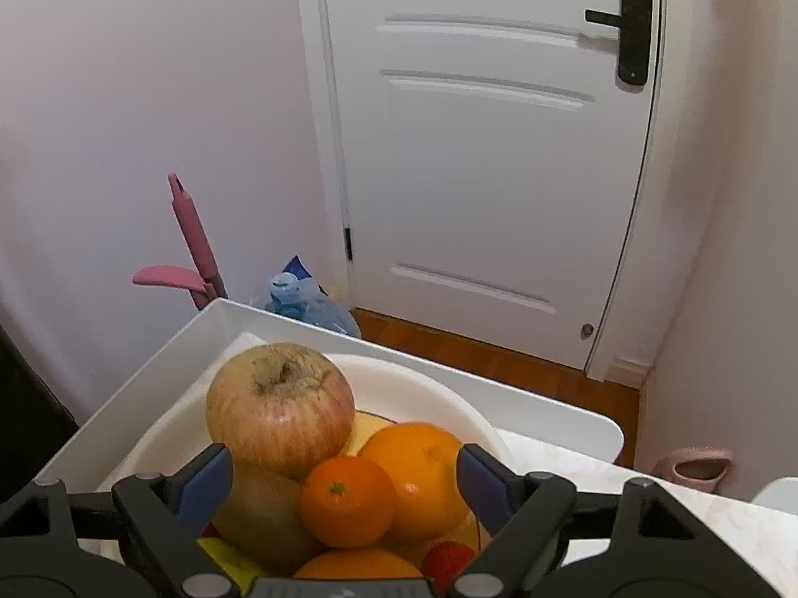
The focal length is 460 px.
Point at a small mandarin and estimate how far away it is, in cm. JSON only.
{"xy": [348, 501], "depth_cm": 15.8}
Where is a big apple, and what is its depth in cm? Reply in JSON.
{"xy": [281, 417], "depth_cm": 19.7}
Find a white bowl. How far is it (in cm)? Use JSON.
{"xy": [435, 389], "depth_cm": 24.0}
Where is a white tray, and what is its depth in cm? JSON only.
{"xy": [273, 327], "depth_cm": 29.9}
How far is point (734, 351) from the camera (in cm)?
56.6
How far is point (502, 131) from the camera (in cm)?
92.4
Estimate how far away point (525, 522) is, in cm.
7.4
